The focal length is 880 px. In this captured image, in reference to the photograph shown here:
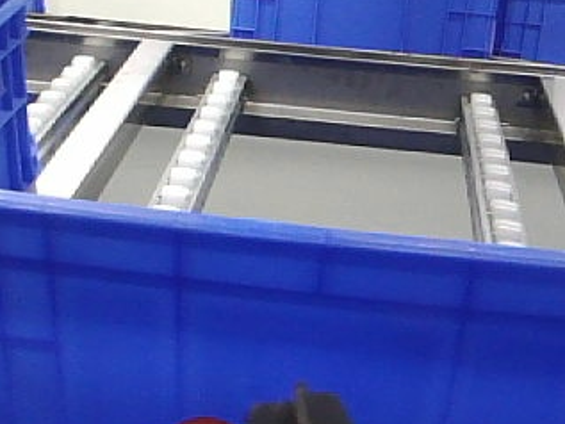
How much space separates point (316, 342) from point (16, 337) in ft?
0.513

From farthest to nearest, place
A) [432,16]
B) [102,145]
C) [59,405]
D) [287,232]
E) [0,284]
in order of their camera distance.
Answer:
[432,16]
[102,145]
[59,405]
[0,284]
[287,232]

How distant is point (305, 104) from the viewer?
1098mm

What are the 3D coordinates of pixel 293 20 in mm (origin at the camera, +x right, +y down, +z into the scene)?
(18, -315, 1451)

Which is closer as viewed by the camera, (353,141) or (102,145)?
(102,145)

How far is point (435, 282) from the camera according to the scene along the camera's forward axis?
16.19 inches

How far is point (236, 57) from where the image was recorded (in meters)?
1.083

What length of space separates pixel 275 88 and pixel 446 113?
214 millimetres

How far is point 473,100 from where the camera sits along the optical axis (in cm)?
105.4

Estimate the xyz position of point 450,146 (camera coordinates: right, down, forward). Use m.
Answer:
(0.205, -0.080, 1.077)

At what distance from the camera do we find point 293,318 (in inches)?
16.94

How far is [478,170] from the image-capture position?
2.951 ft

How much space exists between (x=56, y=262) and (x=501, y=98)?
29.99 inches

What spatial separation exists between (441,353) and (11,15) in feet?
1.412

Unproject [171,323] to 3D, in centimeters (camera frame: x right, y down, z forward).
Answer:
(-5.6, 5.6, 44.1)

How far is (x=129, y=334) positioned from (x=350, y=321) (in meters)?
0.113

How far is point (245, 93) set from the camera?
1.078 m

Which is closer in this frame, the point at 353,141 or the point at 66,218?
the point at 66,218

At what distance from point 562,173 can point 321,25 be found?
640mm

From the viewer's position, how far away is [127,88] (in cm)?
94.6

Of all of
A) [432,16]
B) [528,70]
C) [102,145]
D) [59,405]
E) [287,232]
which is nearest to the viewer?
[287,232]

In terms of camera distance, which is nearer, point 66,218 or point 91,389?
point 66,218

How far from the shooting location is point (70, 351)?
457mm
